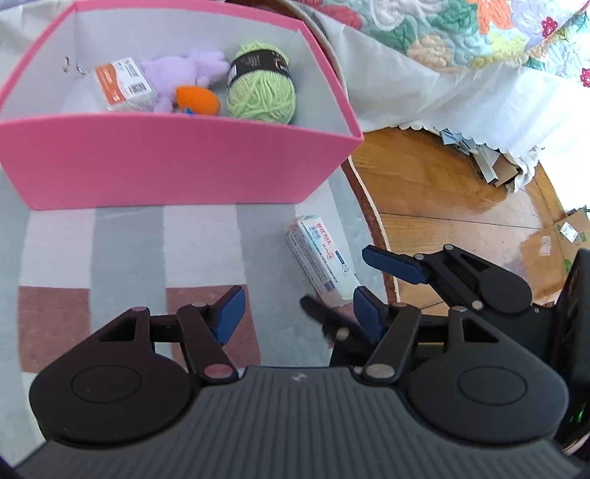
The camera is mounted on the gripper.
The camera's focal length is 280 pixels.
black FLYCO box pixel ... Not in the image
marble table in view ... Nope
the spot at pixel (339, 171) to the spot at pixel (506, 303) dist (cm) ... 26
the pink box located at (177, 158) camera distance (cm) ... 17
